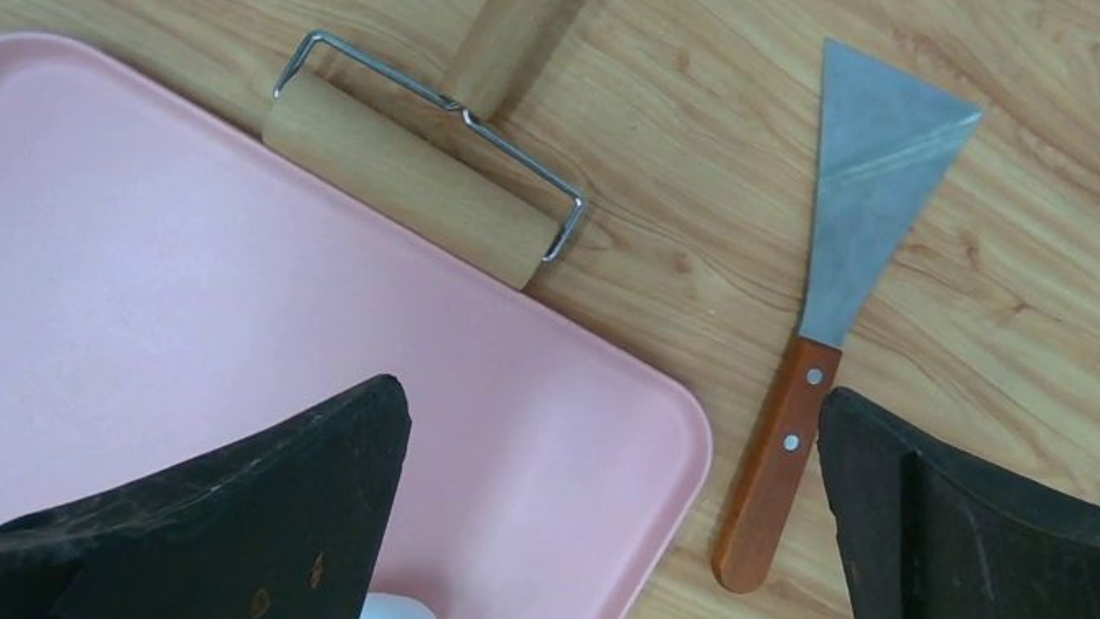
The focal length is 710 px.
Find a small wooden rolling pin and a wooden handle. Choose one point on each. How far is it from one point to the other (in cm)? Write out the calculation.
Small wooden rolling pin: pixel (326, 131), depth ≈ 24.6 cm
Wooden handle: pixel (778, 451), depth ≈ 30.9 cm
Difference across the image ≈ 20.9 cm
Depth difference = 30.9 − 24.6 = 6.3 cm
Distance = √(difference across the image² + depth difference²) = √(20.9² + 6.3²) = 21.8 cm
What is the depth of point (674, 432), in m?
0.310
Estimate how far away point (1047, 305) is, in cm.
34.4
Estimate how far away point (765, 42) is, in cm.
29.9
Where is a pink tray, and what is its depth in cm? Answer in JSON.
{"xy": [184, 290], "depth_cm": 26.3}
